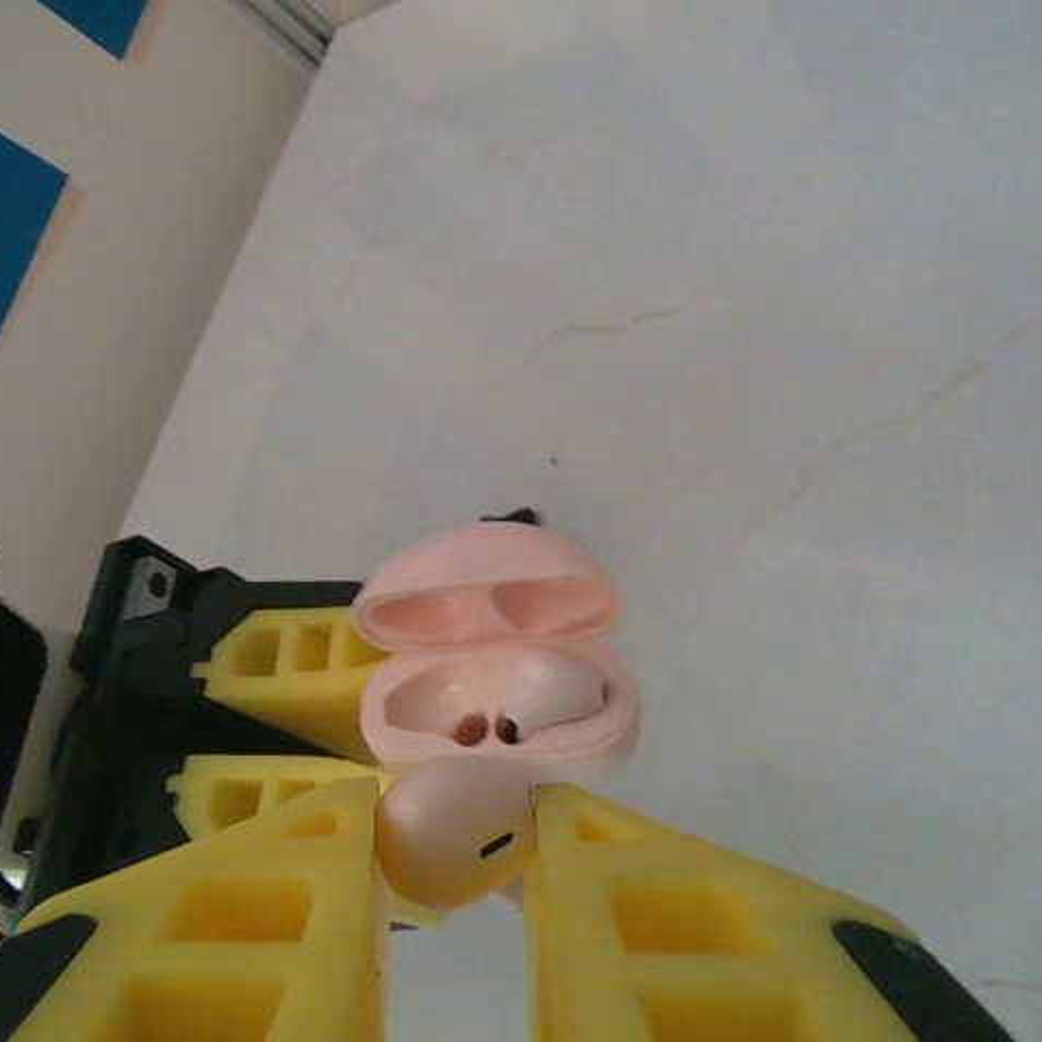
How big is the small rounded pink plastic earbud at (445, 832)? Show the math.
Physical span ~ 1.5 cm
Edge pixels: (376, 832), (532, 832)
Span in the image = 532 - 376 = 156 px
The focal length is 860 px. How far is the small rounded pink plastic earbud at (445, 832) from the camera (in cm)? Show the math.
Depth = focal length * physical span / span in the image = 860 * 1.5 / 156 = 8.3 cm
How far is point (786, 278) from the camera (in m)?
0.34
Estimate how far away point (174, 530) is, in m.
0.64
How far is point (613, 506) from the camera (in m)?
0.36
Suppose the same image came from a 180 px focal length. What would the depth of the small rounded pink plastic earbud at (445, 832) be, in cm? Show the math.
Depth = focal length * physical span / span in the image = 180 * 1.5 / 156 = 1.7 cm
